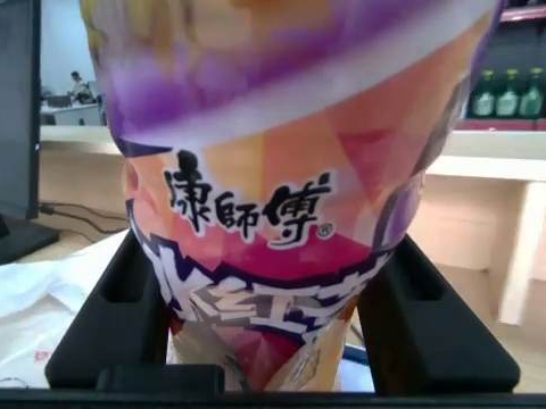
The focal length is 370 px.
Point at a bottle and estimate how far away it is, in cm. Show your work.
Pixel: (531, 100)
Opposite edges: (531, 76), (531, 118)
Span in the image = 118 - 76 = 42 px
True span ≈ 16.4 cm
Depth = focal length · true span / span in the image = 370 · 16.4 / 42 = 144.5 cm
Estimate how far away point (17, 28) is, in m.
0.428
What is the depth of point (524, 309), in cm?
35.7
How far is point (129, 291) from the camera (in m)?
0.089
